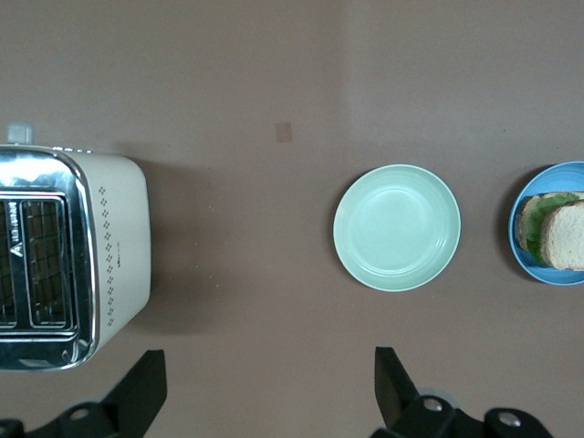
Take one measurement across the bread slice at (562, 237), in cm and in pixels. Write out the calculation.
Real span ≈ 9.3 cm
Edge pixels: (562, 206), (562, 268)
Apparent span = 268 - 206 = 62 px
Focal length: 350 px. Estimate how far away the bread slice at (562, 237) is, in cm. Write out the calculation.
Distance from the camera = focal length · real span / apparent span = 350 · 9.3 / 62 = 52.5 cm
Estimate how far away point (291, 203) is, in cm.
55.6
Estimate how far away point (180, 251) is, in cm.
56.1
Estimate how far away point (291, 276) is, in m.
0.573
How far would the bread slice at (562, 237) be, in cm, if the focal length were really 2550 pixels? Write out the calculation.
Distance from the camera = focal length · real span / apparent span = 2550 · 9.3 / 62 = 382.5 cm
